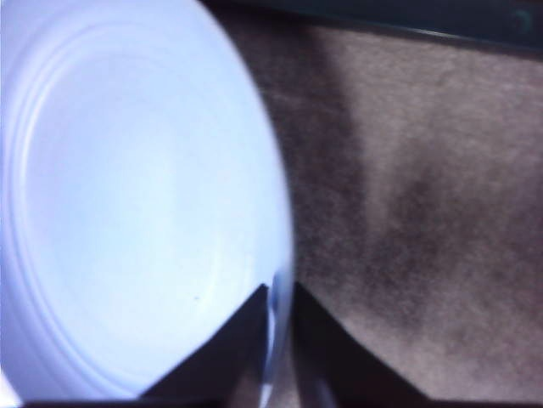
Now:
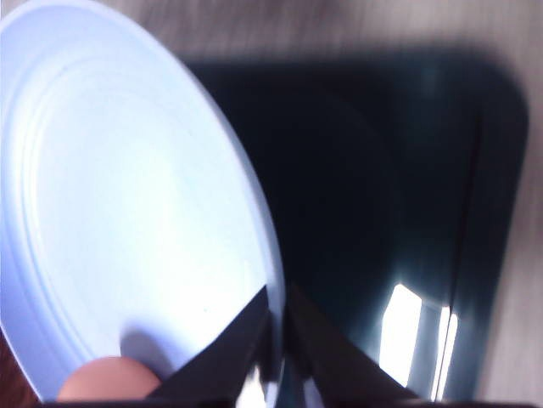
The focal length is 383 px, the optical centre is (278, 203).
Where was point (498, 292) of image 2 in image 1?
out of view
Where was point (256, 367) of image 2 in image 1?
on the gripper
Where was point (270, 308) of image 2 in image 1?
on the gripper
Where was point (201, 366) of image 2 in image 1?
on the gripper
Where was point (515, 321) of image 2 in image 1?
out of view
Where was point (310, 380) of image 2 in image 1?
on the gripper
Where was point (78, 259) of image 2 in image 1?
out of view
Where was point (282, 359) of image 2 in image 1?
on the gripper
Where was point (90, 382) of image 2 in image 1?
out of view
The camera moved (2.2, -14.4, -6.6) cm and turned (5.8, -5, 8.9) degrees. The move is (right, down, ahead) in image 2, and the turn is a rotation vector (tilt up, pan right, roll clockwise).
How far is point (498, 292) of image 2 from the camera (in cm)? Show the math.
In image 1: out of view, so can't triangulate
Depth by eye ≈ 12.8 cm
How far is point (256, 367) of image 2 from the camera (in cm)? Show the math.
In image 1: it moves with the camera, so can't triangulate
Depth by eye ≈ 7.9 cm
